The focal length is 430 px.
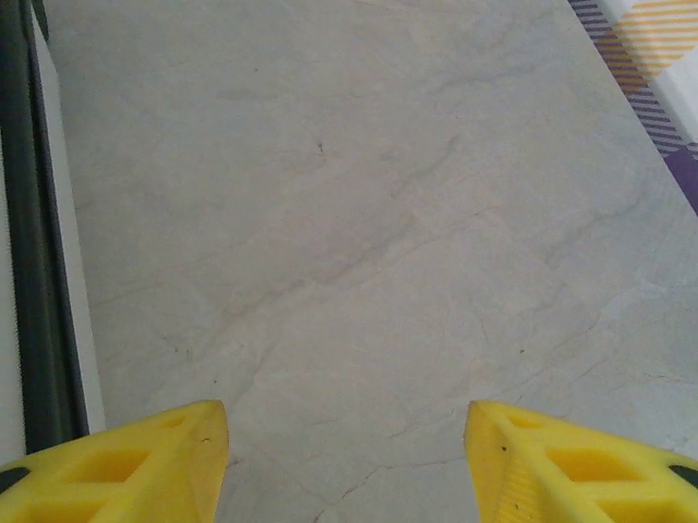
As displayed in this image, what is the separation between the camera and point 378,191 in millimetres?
321

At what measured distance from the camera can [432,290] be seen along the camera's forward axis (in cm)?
30.5

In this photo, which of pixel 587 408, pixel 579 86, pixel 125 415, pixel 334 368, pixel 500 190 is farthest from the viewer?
pixel 579 86

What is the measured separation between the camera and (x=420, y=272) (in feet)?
1.007

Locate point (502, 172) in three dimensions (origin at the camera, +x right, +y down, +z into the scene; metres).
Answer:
(0.136, -0.077, 0.365)

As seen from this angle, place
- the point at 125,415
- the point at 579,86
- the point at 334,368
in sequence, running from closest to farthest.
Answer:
the point at 125,415 → the point at 334,368 → the point at 579,86

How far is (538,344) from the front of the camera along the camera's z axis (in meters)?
0.315

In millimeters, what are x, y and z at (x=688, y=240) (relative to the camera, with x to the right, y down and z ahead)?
(332, -22, 407)

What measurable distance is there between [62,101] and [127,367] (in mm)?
179

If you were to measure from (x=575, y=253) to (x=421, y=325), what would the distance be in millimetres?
164

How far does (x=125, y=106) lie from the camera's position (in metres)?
0.285

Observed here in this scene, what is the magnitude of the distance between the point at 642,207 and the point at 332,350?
340mm

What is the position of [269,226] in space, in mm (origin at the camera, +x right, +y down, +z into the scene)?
(-48, -25, 285)

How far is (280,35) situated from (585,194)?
0.300m

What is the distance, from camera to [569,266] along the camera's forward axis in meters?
0.351

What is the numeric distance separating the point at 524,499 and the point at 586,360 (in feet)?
0.996

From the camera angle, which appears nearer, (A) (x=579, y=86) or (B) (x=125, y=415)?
(B) (x=125, y=415)

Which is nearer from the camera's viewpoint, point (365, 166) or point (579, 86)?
point (365, 166)

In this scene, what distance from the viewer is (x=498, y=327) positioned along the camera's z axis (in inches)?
12.21

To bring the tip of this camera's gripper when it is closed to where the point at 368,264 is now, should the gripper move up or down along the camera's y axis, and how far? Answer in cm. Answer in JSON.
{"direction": "up", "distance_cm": 3.4}

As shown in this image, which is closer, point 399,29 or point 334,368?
point 334,368

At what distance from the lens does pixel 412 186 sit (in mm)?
332

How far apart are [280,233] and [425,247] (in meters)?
0.107

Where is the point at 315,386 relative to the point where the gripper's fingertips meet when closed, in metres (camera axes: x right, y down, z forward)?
(-0.017, 0.039, 0.165)

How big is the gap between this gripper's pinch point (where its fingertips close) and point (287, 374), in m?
0.169

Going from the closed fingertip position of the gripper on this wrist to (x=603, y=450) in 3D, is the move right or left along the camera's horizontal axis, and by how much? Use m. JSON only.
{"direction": "right", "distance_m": 0.041}

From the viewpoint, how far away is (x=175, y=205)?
0.890 ft
